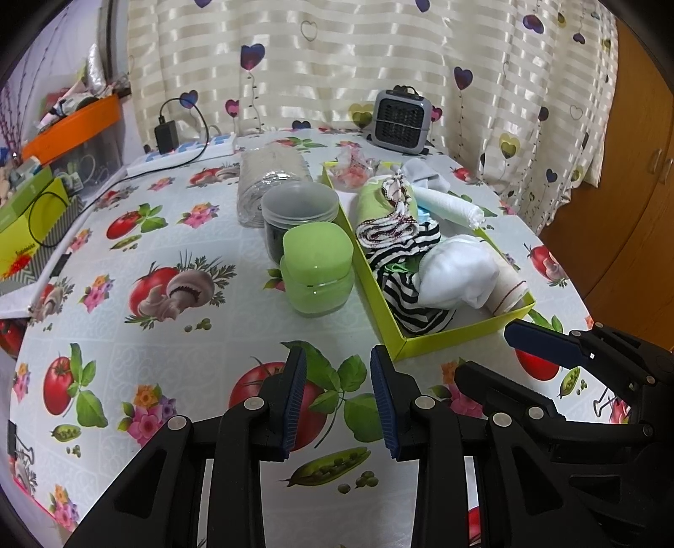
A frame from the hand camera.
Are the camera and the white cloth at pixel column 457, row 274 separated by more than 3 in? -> yes
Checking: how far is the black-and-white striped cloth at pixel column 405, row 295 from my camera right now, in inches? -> 7.7 in
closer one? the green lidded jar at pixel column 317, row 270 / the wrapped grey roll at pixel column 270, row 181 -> the green lidded jar
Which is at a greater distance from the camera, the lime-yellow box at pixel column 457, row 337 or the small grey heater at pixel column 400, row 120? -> the small grey heater
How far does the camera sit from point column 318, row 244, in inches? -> 7.1 in
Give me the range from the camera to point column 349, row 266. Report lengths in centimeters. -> 18.5 cm
